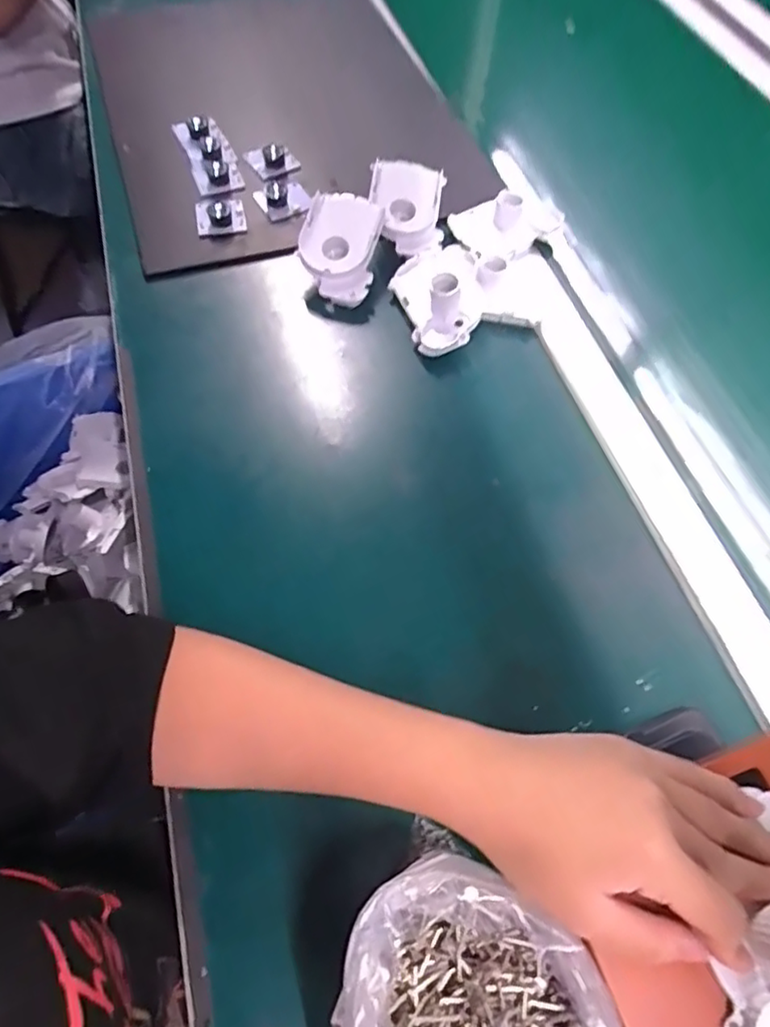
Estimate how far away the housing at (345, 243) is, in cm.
52.3
